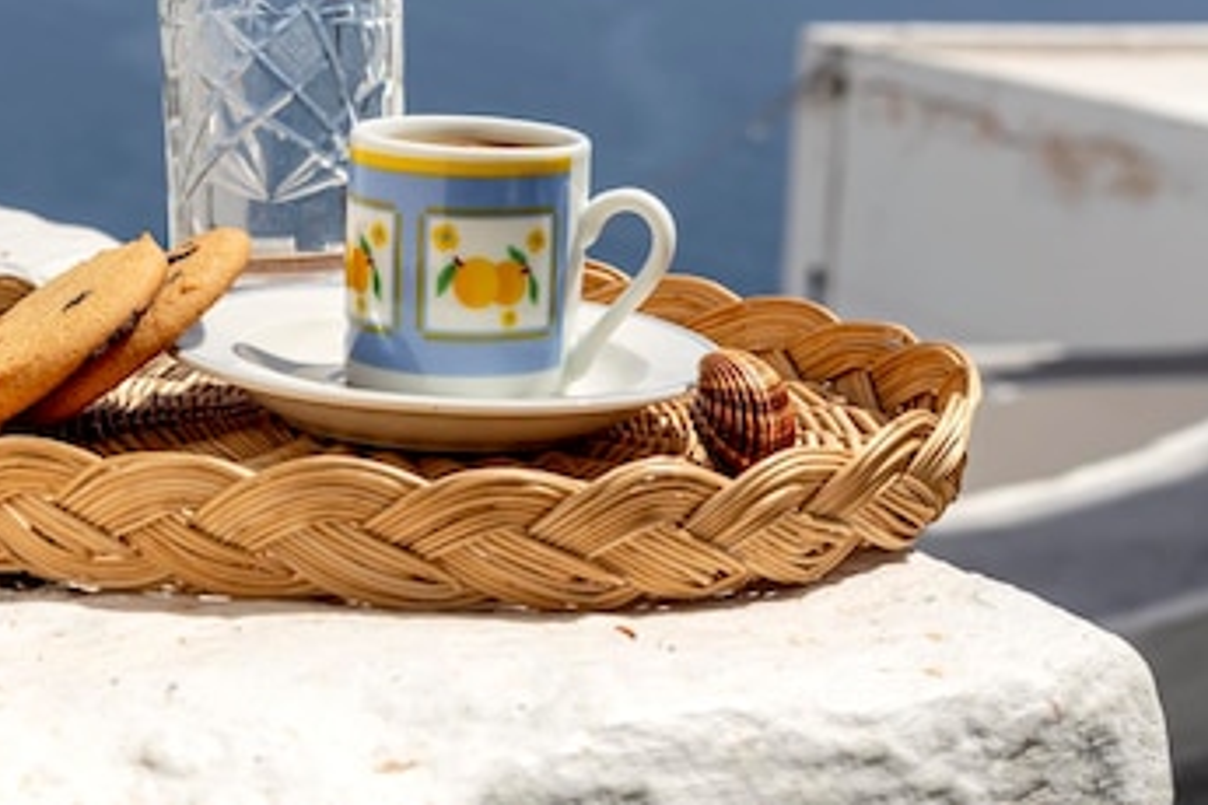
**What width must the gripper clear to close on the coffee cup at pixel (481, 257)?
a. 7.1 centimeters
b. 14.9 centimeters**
a. 7.1 centimeters

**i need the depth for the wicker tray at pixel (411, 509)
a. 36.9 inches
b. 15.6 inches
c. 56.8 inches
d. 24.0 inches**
a. 36.9 inches

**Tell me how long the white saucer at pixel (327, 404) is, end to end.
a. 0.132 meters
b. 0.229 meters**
a. 0.132 meters

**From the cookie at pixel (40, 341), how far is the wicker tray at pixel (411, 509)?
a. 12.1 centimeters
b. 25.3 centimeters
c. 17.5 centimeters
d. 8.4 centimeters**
a. 12.1 centimeters

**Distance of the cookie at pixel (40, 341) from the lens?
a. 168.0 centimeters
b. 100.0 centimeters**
b. 100.0 centimeters

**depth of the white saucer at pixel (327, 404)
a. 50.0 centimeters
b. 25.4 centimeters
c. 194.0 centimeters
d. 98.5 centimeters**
d. 98.5 centimeters

